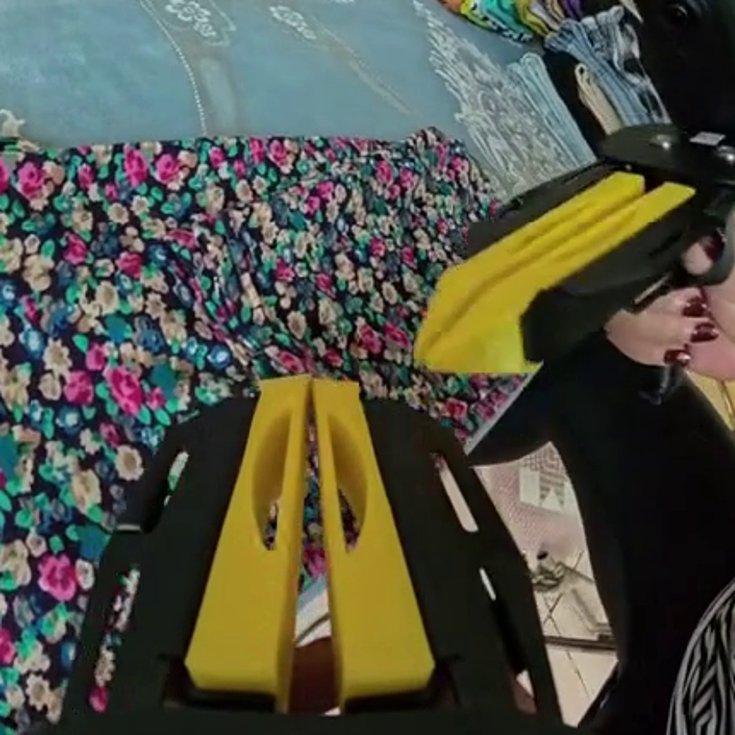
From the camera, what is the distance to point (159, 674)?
5.5cm

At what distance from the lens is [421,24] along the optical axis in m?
0.59

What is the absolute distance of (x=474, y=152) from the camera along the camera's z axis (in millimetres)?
513

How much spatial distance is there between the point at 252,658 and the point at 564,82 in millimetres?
867

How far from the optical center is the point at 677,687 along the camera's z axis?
11.02 inches

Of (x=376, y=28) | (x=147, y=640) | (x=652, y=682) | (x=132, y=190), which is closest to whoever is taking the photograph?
(x=147, y=640)

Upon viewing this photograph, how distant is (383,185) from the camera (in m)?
0.35

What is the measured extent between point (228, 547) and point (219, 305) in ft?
0.61

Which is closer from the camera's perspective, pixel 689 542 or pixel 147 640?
pixel 147 640

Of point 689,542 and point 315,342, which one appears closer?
point 315,342

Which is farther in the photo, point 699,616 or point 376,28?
point 376,28

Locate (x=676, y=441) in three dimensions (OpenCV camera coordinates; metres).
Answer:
(0.316, 0.070, 0.435)

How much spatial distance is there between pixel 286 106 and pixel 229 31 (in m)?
0.10

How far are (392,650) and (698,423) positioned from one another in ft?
1.67

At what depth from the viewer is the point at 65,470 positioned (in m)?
0.17

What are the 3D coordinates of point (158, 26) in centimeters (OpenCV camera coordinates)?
(-16.0, -27.9, 31.1)

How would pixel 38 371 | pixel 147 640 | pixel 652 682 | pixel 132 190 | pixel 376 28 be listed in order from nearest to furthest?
pixel 147 640
pixel 38 371
pixel 132 190
pixel 652 682
pixel 376 28

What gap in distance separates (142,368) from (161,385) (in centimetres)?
1.2

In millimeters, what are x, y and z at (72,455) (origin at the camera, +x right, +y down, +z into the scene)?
(-123, 36, 175)

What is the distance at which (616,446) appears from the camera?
1.544 feet

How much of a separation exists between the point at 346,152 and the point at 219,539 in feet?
1.06

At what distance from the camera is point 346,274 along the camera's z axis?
303 millimetres

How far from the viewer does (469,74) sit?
610mm
